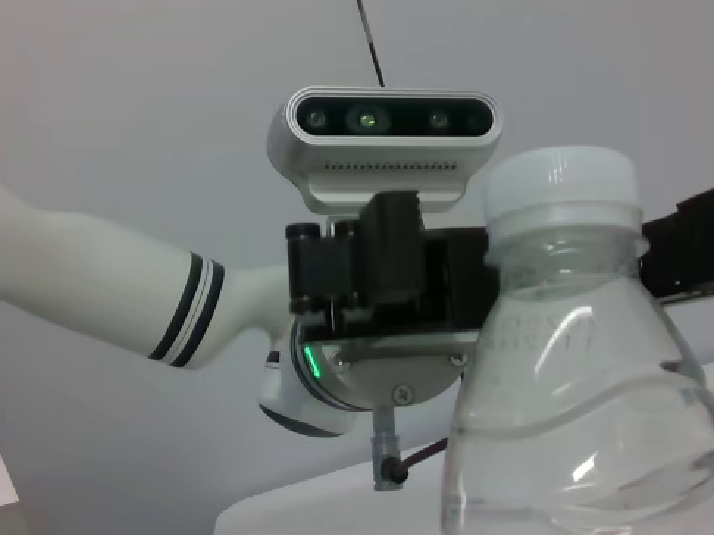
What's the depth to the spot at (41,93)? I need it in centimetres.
70 centimetres
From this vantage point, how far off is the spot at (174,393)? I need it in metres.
0.76 metres
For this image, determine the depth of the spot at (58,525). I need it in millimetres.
773 millimetres
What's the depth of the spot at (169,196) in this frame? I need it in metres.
0.73 metres
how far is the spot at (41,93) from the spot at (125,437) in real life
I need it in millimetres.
291 millimetres
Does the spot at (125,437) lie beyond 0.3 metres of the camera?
yes
